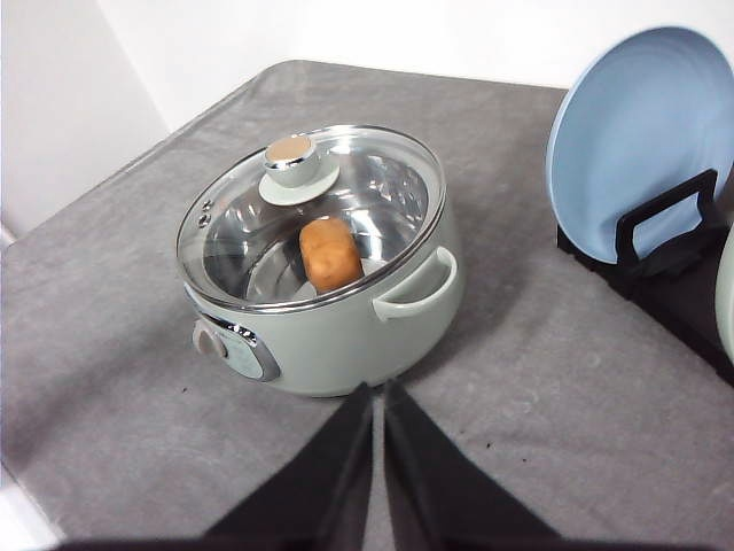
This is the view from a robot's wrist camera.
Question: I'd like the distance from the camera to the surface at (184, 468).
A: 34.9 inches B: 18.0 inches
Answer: B

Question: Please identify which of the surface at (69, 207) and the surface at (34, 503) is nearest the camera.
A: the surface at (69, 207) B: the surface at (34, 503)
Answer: B

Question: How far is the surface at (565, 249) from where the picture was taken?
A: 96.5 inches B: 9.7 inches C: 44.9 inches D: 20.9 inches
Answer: D

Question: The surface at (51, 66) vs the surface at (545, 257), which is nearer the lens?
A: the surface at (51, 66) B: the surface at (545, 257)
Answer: B

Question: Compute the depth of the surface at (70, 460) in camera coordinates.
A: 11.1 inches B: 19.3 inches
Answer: B

